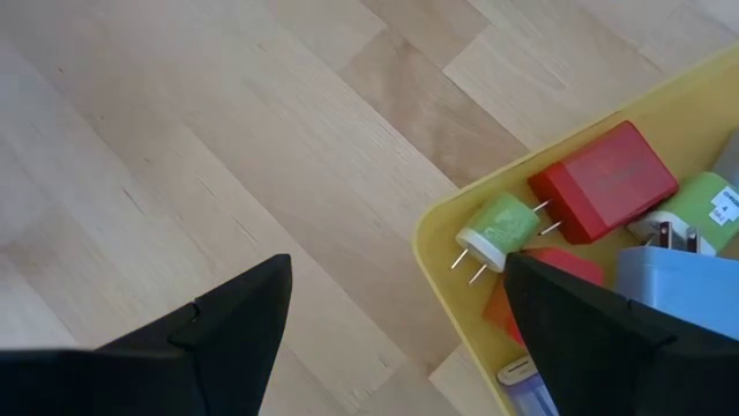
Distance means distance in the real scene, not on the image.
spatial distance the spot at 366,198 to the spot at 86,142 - 19.1 centimetres
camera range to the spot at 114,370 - 4.3 centimetres
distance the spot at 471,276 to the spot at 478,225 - 3.9 centimetres
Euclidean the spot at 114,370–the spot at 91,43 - 30.0 centimetres
